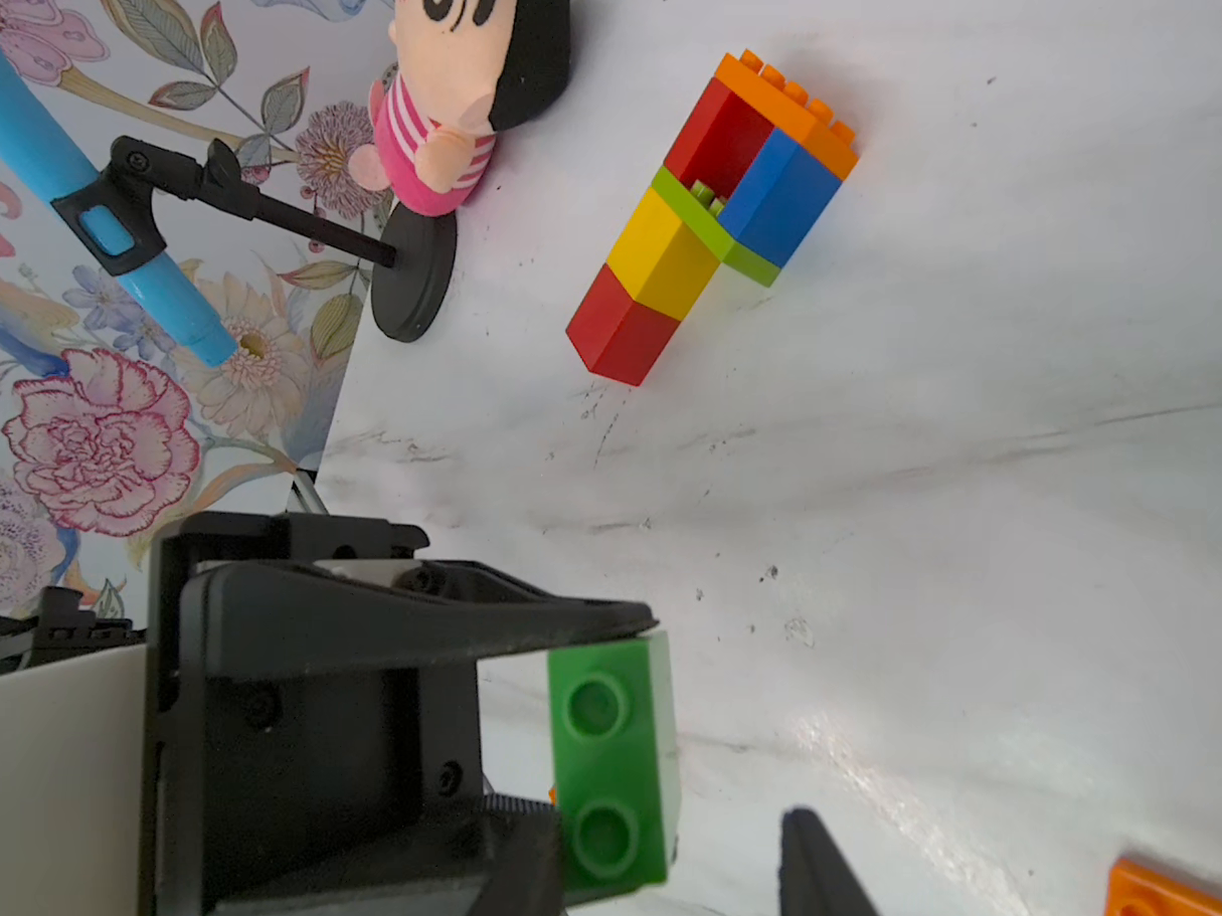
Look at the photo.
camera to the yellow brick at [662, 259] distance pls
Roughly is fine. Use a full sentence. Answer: The estimated depth of the yellow brick at [662, 259] from the camera is 0.29 metres.
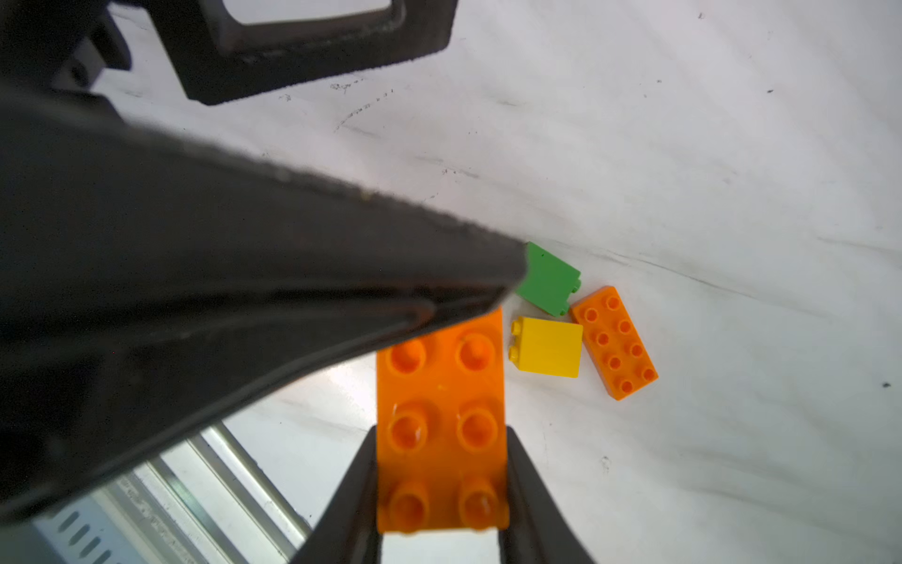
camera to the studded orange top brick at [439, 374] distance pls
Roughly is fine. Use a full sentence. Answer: The estimated depth of the studded orange top brick at [439, 374] from the camera is 0.08 metres.
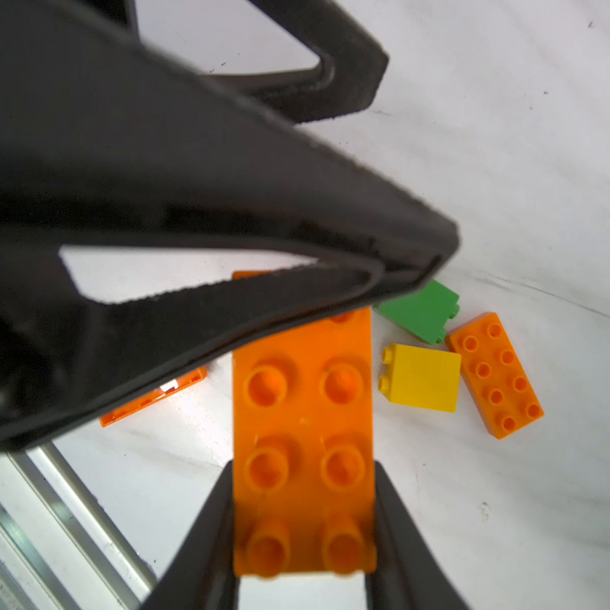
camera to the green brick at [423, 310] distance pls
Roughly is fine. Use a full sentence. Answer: The estimated depth of the green brick at [423, 310] from the camera is 0.20 metres.
